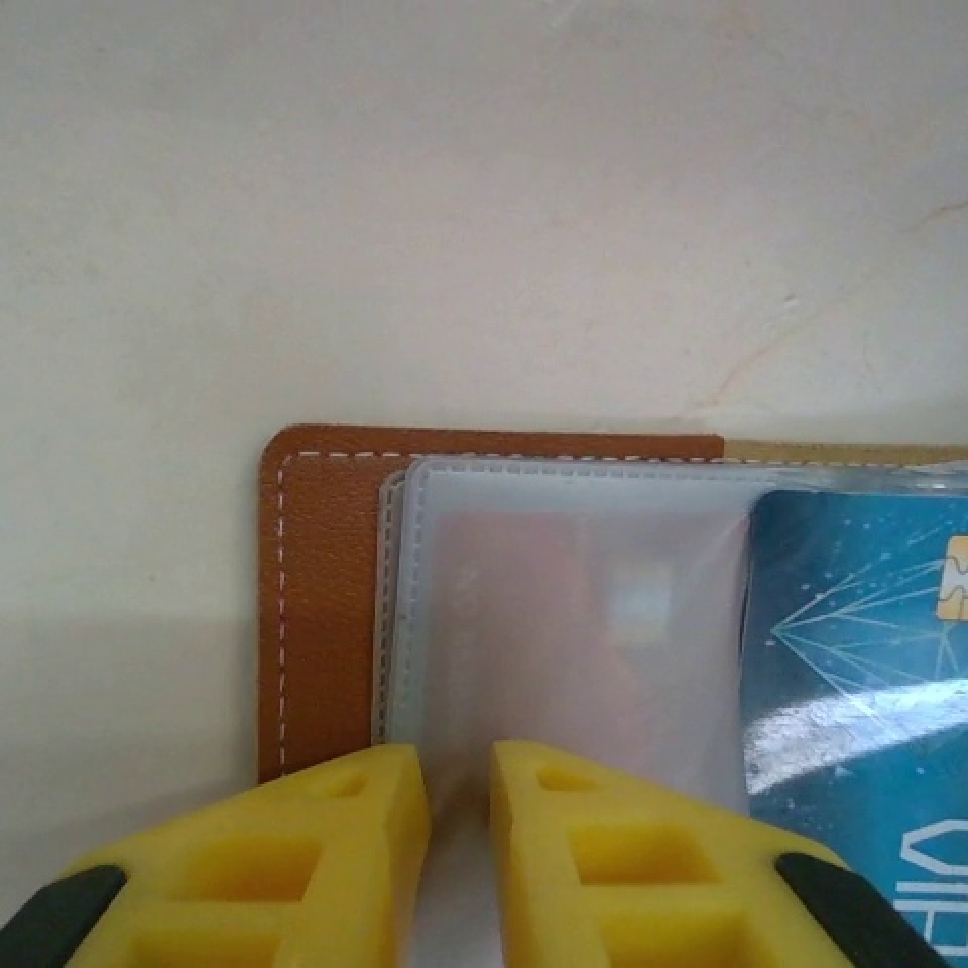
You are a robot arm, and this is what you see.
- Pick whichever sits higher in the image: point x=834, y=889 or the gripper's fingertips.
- The gripper's fingertips are higher in the image.
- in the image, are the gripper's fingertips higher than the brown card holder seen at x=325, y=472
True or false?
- False.
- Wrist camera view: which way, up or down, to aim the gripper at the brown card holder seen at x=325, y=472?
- I'd say up.
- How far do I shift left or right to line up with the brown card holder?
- Best guess: 0.6in left.
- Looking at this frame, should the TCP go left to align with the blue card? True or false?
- False.
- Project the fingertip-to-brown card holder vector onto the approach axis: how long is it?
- Around 0.5in to go.
